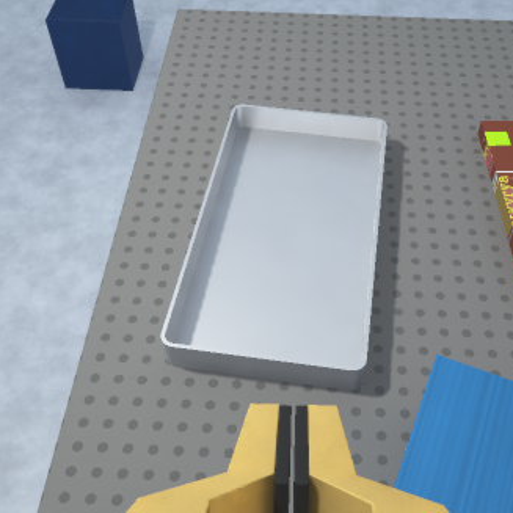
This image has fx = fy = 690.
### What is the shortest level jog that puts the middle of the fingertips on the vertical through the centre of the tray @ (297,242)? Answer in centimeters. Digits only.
23.3

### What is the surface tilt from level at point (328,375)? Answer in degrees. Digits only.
89

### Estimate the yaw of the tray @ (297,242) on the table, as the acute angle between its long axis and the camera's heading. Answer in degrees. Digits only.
13

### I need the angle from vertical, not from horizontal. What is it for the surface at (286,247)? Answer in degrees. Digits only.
90

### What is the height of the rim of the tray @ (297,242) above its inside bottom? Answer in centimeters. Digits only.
2.0

